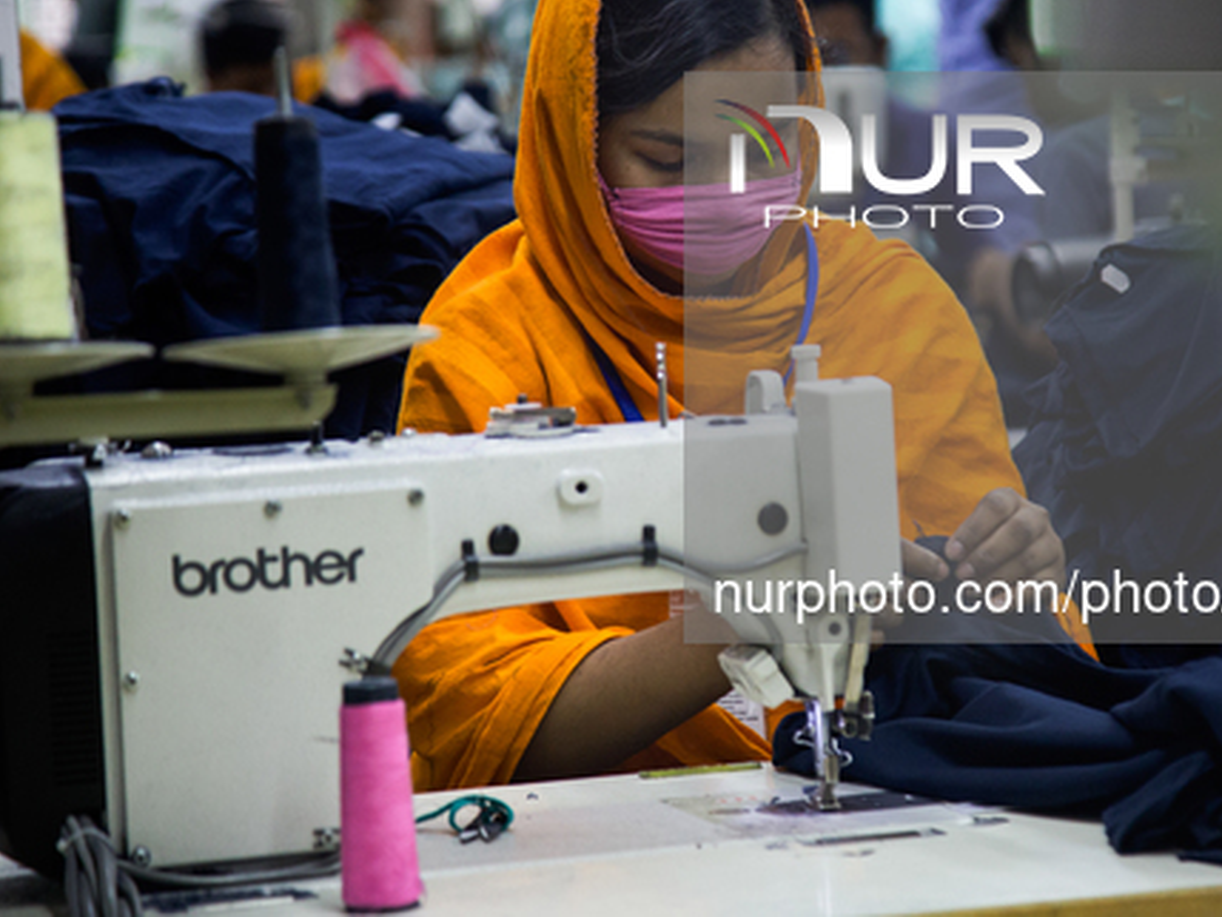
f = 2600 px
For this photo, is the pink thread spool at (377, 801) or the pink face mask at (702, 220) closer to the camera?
pink thread spool

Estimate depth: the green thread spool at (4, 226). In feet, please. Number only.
4.8

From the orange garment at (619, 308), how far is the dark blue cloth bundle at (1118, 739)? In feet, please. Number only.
1.9

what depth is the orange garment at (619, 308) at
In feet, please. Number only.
6.7

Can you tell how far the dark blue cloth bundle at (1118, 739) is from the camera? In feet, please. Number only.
5.4

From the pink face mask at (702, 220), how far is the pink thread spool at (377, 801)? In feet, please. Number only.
2.0

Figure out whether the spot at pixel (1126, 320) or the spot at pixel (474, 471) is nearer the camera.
spot at pixel (474, 471)

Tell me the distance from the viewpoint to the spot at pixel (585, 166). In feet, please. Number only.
6.6

